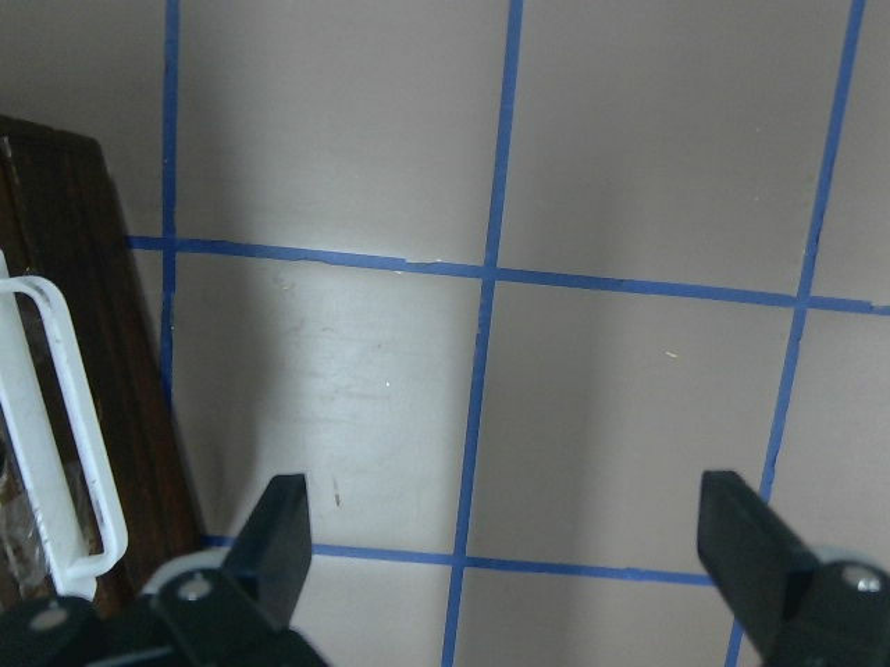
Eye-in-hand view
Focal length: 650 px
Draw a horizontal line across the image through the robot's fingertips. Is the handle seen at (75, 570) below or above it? In the image, the handle seen at (75, 570) is below the robot's fingertips.
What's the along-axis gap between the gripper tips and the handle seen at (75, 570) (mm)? Around 159 mm forward.
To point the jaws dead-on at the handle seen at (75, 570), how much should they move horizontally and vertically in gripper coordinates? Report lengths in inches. Shift 8.6 in left and 4.9 in down.
